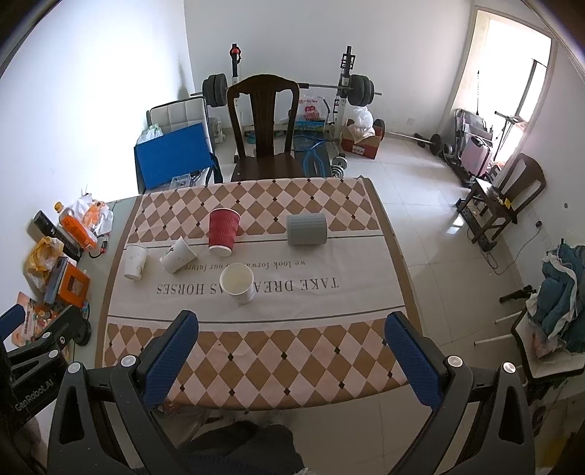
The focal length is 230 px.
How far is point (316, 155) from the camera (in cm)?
181.5
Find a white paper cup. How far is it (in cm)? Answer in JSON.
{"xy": [135, 259], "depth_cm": 52.4}
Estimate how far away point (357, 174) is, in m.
1.928
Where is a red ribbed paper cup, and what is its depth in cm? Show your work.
Position in the image: (224, 221)
Edges: (217, 255), (226, 208)
Apparent size = sqrt((226 - 217)**2 + (255 - 208)**2) = 48 px
Physical size ~ 12.7 cm
Depth = focal length * physical size / apparent size = 230 * 12.7 / 48 = 60.9 cm
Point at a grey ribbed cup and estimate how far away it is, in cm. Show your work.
Position in the image: (307, 228)
Edges: (287, 229), (327, 228)
Apparent size = sqrt((327 - 287)**2 + (229 - 228)**2) = 40 px
Physical size ~ 10.1 cm
Depth = focal length * physical size / apparent size = 230 * 10.1 / 40 = 58.1 cm
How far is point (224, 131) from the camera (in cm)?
227.3
